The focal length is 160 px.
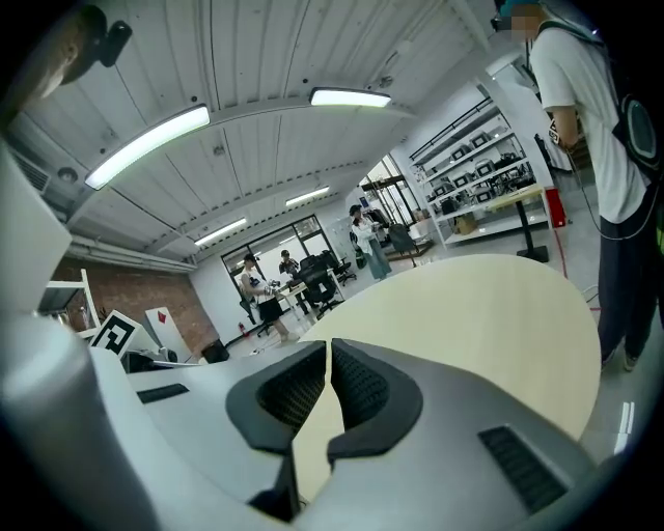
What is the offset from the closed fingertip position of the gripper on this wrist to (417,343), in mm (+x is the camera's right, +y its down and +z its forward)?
(239, 162, 243)

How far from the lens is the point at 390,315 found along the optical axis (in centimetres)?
54.8

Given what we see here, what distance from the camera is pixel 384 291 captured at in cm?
78.3

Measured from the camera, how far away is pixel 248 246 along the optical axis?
183.92 inches

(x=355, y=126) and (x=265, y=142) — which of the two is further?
(x=355, y=126)

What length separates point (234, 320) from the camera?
4283mm

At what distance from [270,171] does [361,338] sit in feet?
10.362

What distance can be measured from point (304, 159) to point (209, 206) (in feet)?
6.889

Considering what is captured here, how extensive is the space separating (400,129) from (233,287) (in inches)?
244.95

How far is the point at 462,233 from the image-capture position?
2.475 m

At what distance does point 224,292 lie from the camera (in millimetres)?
4326

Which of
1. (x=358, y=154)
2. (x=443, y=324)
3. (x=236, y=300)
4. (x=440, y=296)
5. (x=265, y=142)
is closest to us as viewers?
(x=443, y=324)

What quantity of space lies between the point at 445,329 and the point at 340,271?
4.344 metres

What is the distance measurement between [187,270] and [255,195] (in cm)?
308.1

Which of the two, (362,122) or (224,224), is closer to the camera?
(362,122)

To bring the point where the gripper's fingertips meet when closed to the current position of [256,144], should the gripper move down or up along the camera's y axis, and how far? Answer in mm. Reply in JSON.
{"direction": "up", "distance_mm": 1749}

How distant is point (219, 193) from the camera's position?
2.384 m

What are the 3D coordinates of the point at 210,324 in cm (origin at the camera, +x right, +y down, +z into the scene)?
(-352.9, 187.8, 387.7)

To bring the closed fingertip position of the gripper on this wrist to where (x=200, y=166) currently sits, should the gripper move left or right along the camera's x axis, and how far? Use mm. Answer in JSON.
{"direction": "left", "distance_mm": 1740}

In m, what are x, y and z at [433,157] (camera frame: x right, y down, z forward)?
(2.175, -2.165, 2.549)

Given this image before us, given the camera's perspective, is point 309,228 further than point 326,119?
Yes

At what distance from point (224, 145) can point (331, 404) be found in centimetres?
260.6

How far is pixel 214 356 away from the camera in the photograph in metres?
2.814

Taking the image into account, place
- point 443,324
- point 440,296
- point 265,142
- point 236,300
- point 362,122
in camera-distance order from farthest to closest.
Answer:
point 236,300, point 362,122, point 265,142, point 440,296, point 443,324

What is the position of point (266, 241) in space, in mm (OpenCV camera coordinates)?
(-1986, -651, 4824)

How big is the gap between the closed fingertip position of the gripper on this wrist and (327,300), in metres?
2.742

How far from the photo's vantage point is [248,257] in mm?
2627
